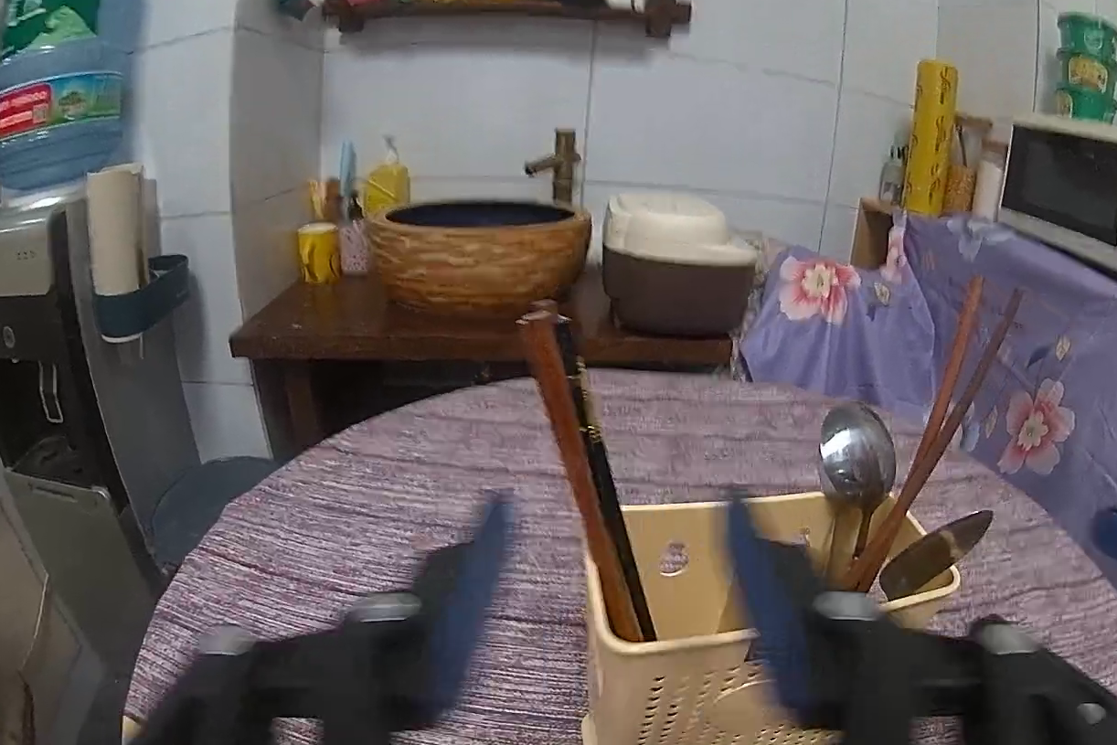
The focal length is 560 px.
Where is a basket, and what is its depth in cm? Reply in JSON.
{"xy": [685, 715], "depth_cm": 18.0}
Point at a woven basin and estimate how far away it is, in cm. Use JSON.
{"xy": [445, 256], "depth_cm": 76.7}
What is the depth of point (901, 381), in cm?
87.7
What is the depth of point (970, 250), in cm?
90.4
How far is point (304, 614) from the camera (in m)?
0.302
